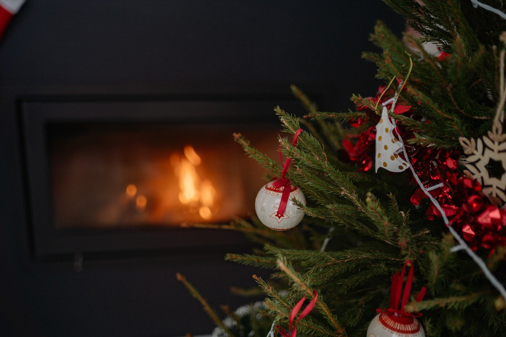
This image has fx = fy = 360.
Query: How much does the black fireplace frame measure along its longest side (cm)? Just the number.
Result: 87.3
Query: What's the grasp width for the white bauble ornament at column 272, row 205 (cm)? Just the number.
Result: 7.1
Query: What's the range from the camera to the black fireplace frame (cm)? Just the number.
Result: 105.2
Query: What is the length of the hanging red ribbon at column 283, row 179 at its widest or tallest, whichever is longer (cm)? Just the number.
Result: 12.7
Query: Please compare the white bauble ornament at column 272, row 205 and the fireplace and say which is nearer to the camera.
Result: white bauble ornament
